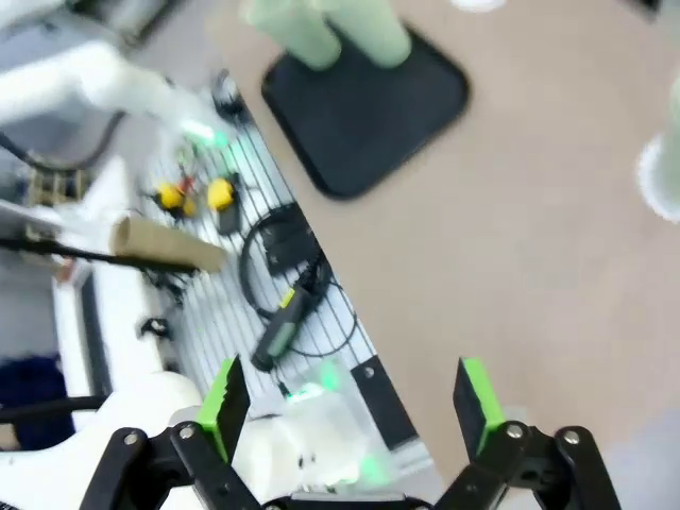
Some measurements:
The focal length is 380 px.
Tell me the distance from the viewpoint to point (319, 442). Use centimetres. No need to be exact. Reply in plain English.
Measured from the camera, point (319, 442) is 52 centimetres away.
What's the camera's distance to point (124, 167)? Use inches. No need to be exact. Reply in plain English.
In this image, the depth of point (124, 167) is roughly 42 inches.
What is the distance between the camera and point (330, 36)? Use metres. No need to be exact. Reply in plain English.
The estimated depth of point (330, 36) from the camera is 0.53 metres.
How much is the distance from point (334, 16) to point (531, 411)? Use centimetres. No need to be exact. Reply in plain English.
Point (334, 16) and point (531, 411) sit about 52 centimetres from each other.
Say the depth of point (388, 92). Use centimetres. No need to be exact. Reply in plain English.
The camera is separated from point (388, 92) by 51 centimetres.
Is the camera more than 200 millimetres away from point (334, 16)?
yes
